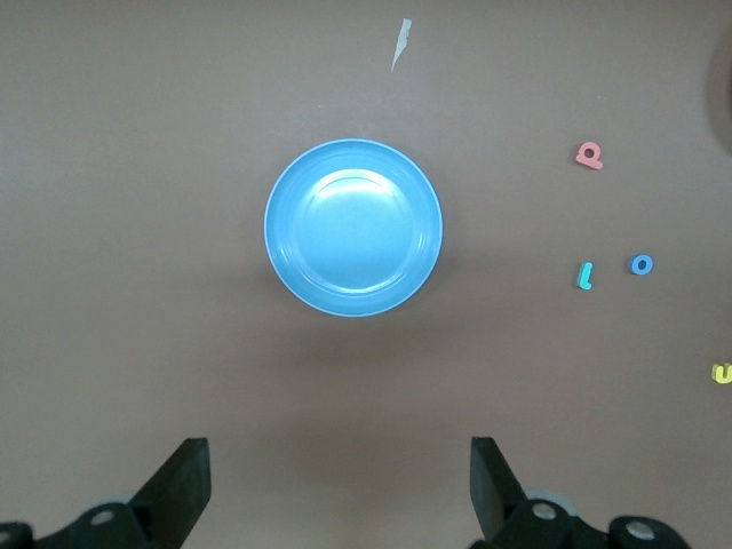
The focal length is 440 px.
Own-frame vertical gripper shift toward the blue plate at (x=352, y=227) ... up
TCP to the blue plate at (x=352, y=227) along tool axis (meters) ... 0.356
